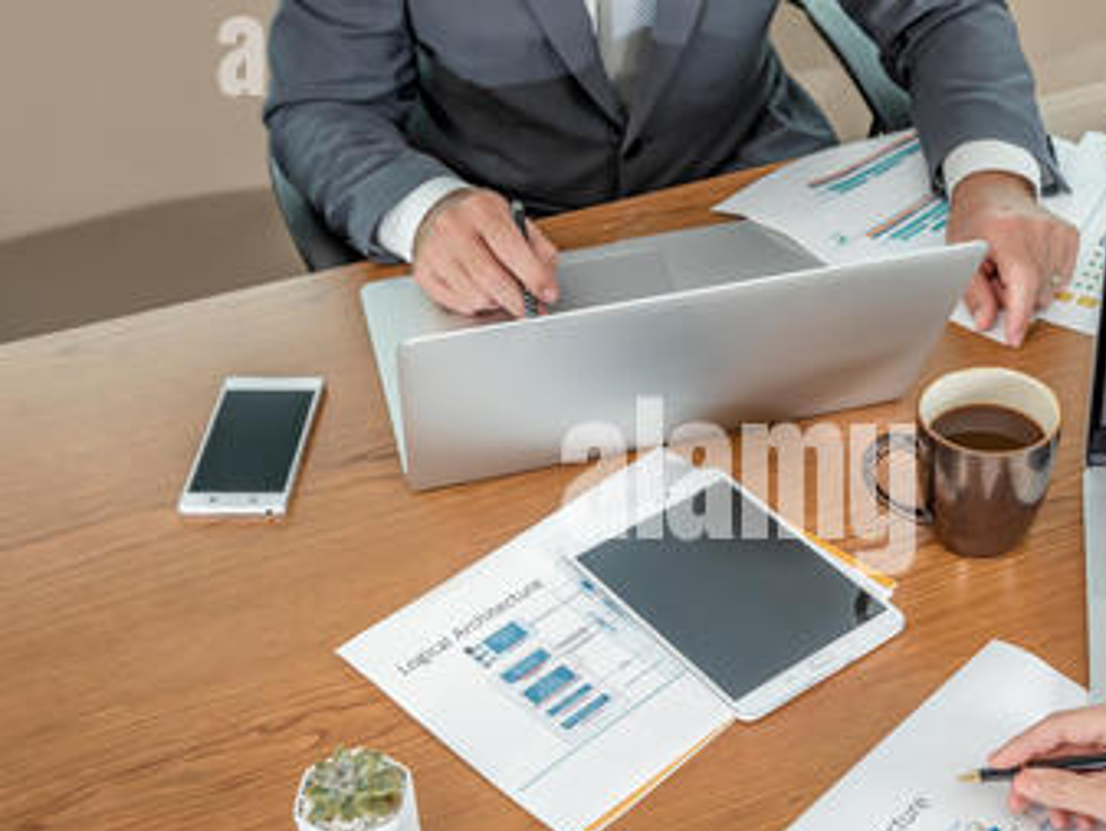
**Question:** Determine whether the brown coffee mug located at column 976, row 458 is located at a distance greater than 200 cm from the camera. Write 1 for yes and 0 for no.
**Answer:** 0

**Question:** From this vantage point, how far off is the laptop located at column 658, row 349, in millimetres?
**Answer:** 1101 mm

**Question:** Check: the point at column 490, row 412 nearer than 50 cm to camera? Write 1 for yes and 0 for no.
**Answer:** 0

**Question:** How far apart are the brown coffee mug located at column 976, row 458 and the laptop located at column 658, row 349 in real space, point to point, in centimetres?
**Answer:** 17.0 cm

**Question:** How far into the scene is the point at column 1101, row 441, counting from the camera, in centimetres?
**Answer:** 112.7 cm

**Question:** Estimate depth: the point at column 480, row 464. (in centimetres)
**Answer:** 116.1 cm

